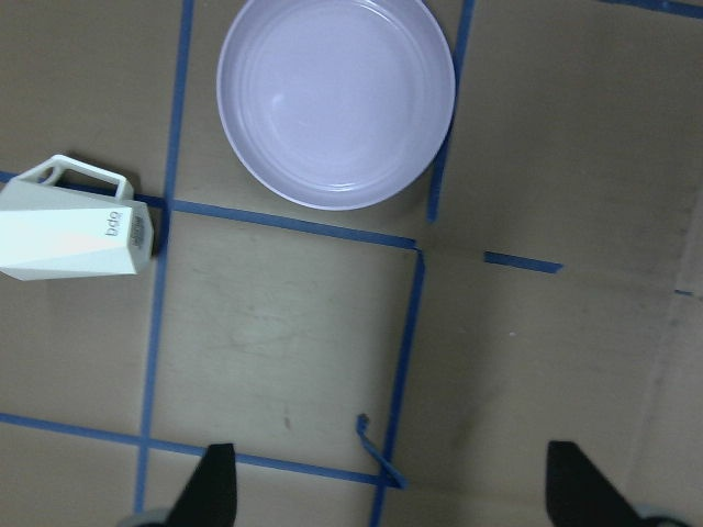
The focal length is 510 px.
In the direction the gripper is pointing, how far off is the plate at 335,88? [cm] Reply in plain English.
The axial distance from the jaws to the plate at 335,88 is 30.7cm.
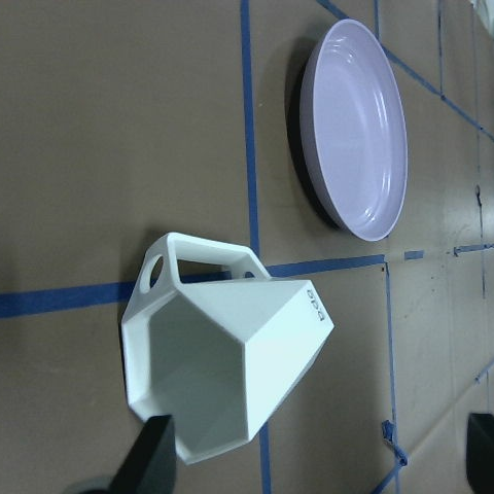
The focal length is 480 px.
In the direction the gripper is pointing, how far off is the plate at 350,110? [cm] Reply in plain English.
The axial distance from the jaws to the plate at 350,110 is 31.4cm.
